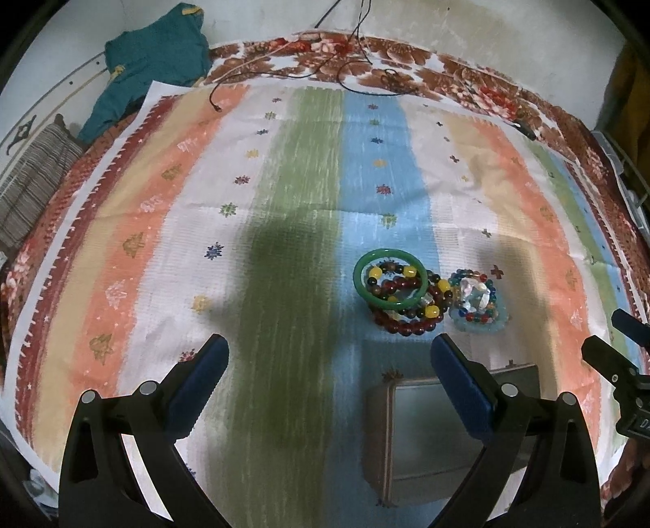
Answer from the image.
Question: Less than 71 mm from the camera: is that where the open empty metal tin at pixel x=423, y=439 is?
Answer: No.

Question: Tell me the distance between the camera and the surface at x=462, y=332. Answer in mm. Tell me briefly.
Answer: Looks like 228 mm.

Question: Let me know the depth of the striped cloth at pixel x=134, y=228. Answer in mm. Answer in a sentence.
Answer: Its depth is about 260 mm.

